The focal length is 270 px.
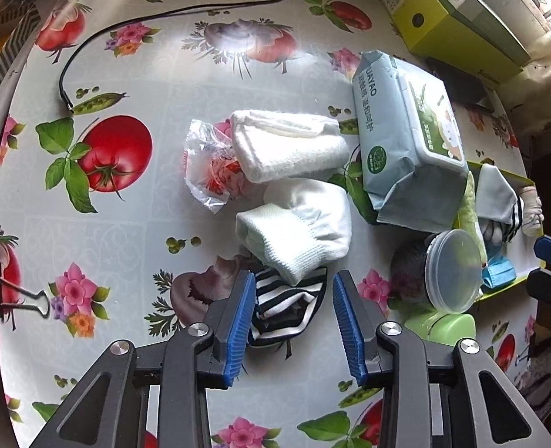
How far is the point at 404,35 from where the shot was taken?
0.300m

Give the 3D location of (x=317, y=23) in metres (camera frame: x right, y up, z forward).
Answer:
(0.049, 0.249, 0.263)

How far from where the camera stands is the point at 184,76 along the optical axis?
0.679ft

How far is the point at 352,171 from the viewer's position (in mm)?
233

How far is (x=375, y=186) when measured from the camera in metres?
0.213

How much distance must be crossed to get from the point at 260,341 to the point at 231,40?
10.82 inches

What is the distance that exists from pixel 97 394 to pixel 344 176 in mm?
230

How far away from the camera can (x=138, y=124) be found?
191 millimetres

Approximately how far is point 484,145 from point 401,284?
29.2 centimetres

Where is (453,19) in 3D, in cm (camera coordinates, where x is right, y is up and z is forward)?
(23.6, 27.3, 21.8)

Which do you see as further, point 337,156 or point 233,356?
point 337,156

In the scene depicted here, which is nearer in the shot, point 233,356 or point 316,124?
point 233,356

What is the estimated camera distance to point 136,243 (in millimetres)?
179

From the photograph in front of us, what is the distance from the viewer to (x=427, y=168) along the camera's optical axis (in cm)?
18.2

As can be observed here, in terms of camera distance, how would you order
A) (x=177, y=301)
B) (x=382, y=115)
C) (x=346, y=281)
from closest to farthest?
(x=346, y=281) → (x=177, y=301) → (x=382, y=115)

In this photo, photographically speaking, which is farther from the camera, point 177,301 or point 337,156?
point 337,156

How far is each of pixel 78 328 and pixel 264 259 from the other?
0.522 feet

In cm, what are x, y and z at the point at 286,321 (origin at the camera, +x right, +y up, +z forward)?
(0.7, -6.5, 17.0)

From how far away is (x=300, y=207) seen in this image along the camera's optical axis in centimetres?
18.5

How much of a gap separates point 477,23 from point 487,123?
0.183m

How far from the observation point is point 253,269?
0.197 metres

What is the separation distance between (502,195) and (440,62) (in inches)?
9.52

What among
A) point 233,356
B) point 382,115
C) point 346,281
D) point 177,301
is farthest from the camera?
point 382,115
